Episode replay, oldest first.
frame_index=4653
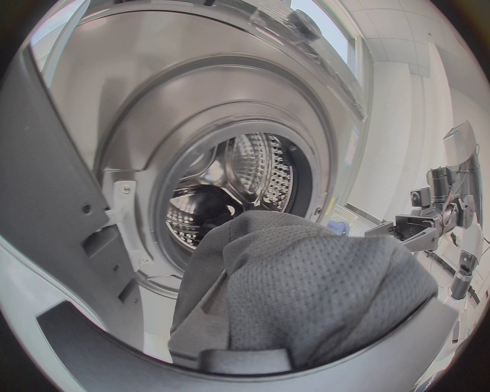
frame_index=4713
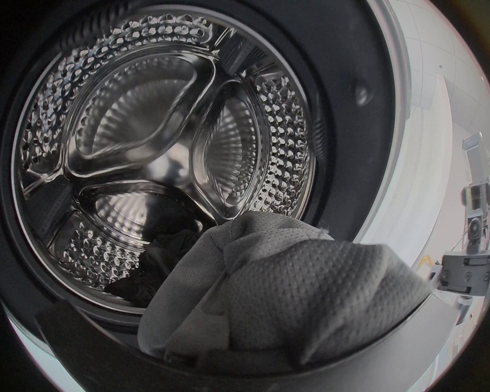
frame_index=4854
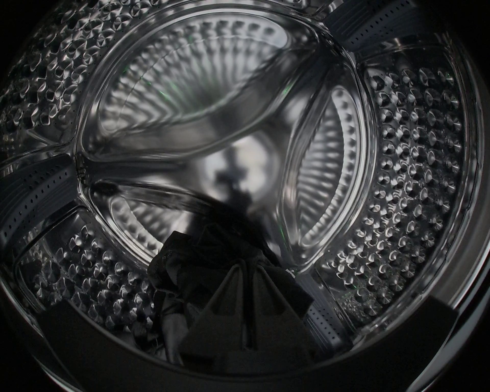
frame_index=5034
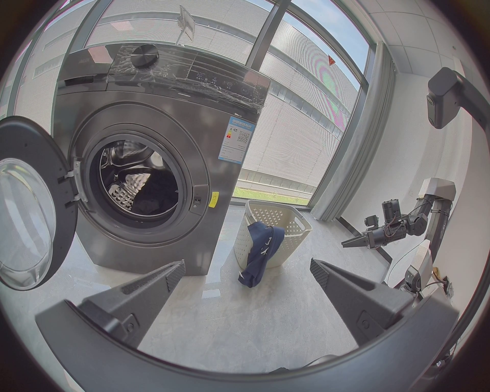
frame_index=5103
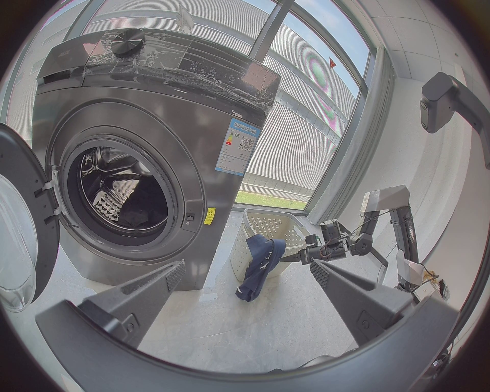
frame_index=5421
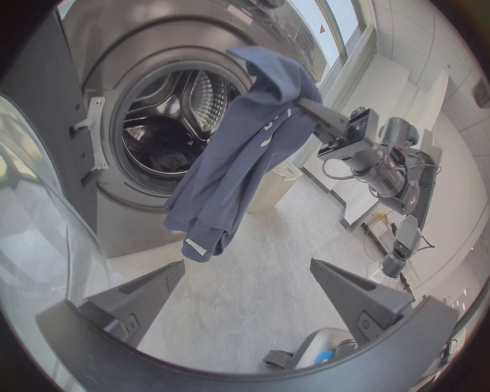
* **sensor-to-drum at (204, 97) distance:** 44 cm
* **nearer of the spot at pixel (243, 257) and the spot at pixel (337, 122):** the spot at pixel (337, 122)
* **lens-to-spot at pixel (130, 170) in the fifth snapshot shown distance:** 43 cm
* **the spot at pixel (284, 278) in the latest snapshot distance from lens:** 62 cm
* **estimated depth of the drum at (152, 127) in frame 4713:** 20 cm
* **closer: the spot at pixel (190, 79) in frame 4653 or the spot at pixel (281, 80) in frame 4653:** the spot at pixel (190, 79) in frame 4653
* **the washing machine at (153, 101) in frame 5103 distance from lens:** 16 cm
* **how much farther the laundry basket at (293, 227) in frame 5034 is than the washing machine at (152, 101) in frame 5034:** 63 cm
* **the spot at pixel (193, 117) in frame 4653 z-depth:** 12 cm
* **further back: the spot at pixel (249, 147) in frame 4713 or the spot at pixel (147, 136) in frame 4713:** the spot at pixel (249, 147) in frame 4713
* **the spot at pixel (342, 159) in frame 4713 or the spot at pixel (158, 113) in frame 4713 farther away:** the spot at pixel (158, 113) in frame 4713
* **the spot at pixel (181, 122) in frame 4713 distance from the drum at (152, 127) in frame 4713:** 6 cm
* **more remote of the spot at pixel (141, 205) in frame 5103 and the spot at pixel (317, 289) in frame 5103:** the spot at pixel (317, 289) in frame 5103
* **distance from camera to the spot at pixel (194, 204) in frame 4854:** 16 cm
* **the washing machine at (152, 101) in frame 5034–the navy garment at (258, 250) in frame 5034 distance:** 61 cm
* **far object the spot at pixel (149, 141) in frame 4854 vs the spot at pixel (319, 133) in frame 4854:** the spot at pixel (319, 133) in frame 4854
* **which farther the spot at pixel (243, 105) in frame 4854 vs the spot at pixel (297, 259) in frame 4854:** the spot at pixel (297, 259) in frame 4854
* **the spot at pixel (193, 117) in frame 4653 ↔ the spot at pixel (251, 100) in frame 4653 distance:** 7 cm
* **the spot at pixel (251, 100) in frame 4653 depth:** 14 cm
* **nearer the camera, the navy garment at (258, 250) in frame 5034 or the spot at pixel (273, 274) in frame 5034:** the navy garment at (258, 250) in frame 5034
